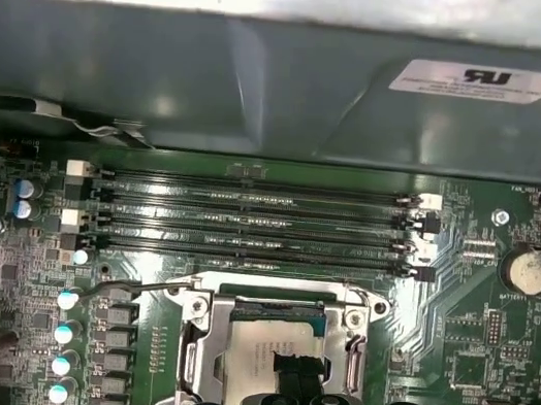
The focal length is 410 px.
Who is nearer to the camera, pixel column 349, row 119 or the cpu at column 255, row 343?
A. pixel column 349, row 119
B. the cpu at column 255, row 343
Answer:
A
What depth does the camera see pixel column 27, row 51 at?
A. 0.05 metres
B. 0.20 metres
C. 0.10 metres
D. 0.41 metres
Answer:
C
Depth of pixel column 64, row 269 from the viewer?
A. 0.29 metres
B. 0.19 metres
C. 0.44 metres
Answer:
B
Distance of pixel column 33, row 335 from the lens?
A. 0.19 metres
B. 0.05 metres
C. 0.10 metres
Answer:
A
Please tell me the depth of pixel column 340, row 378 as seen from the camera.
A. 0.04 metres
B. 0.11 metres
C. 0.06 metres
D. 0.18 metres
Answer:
D
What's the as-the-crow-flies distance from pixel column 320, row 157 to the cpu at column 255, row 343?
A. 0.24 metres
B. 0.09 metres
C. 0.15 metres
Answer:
B
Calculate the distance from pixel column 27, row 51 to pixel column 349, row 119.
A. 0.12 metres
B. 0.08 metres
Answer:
B
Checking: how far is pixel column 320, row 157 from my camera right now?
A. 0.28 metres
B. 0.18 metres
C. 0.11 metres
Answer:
B
